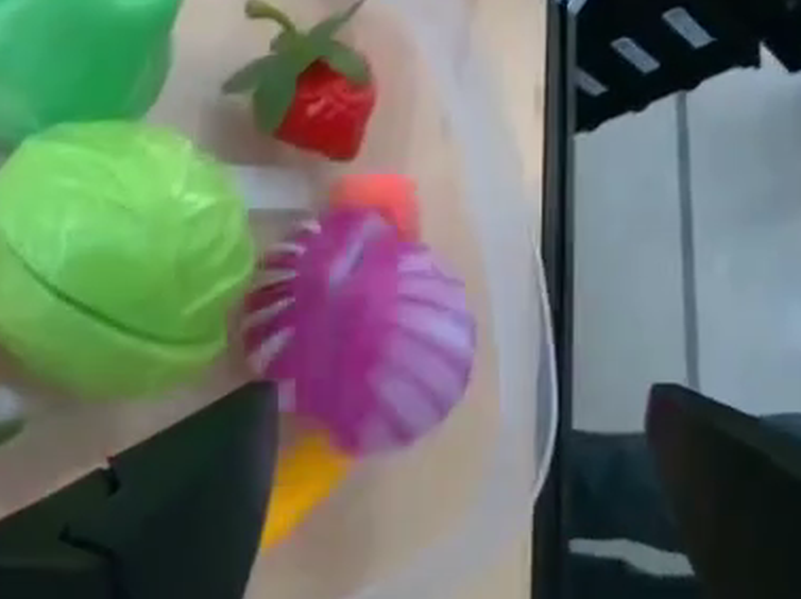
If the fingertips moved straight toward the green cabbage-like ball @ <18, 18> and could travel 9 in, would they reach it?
yes
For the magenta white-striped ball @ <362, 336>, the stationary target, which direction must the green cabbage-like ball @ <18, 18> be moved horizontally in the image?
right
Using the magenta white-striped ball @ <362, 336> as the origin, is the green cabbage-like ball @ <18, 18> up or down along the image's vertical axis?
up
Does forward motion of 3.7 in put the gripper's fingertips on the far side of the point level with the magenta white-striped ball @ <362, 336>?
yes
